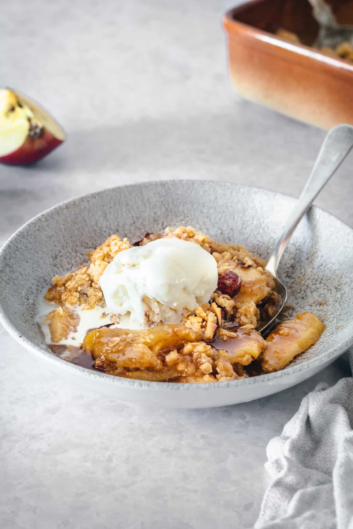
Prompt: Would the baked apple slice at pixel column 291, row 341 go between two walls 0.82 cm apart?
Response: No.

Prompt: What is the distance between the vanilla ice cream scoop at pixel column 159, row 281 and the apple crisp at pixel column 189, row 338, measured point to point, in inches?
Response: Roughly 1.4 in.

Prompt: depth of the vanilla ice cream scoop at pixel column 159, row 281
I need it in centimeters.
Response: Roughly 46.2 cm.

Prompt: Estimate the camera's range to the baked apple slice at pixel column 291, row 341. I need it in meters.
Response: Roughly 0.462 m.

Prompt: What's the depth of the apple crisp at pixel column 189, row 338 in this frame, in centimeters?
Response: Roughly 44.9 cm.

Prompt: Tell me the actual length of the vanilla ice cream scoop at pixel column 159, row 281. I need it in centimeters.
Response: Roughly 6.1 cm.

